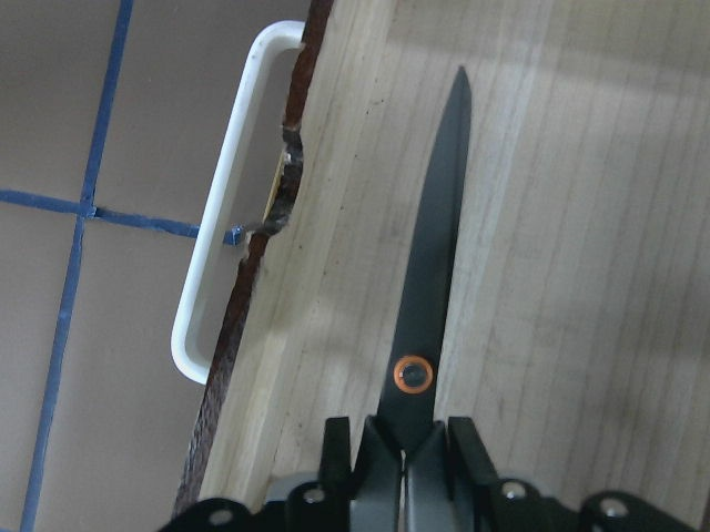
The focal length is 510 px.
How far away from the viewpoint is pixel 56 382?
1.234ft

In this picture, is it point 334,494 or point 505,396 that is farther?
point 505,396

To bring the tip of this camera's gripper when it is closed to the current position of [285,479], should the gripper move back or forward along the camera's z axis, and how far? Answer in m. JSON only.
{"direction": "back", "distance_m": 0.035}

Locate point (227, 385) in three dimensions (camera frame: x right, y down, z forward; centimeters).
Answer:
(-4.9, 4.5, 19.2)

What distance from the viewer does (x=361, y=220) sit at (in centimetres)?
25.8

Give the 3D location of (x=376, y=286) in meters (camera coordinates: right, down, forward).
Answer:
(0.008, 0.011, 0.255)

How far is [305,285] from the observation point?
9.41 inches

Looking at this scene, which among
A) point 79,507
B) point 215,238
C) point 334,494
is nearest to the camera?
point 334,494

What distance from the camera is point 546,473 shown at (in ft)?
0.784

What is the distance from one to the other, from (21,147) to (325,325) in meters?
0.296

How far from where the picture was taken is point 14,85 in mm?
388

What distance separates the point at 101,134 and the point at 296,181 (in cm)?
24.8

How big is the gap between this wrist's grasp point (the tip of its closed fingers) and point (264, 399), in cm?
8.5

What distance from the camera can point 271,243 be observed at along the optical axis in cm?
19.8

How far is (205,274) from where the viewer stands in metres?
0.231

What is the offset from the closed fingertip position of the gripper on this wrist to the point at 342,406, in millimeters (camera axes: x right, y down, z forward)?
(-21, 11, 92)

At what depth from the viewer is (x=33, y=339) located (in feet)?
1.243

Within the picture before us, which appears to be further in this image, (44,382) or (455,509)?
(44,382)

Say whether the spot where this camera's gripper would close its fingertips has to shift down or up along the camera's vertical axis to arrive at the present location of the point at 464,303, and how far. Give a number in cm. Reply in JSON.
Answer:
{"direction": "up", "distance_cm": 4.0}

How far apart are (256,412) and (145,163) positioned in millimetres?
240

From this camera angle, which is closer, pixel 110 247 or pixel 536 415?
pixel 536 415

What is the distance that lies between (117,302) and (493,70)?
11.81 inches

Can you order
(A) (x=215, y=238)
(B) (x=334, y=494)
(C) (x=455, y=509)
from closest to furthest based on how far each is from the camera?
(B) (x=334, y=494), (C) (x=455, y=509), (A) (x=215, y=238)

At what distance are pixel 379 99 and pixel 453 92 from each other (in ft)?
0.277

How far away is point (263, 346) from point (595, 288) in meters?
0.155

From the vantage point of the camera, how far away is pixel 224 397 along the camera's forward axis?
192 millimetres

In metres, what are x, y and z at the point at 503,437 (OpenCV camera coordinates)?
(0.068, 0.082, 0.242)
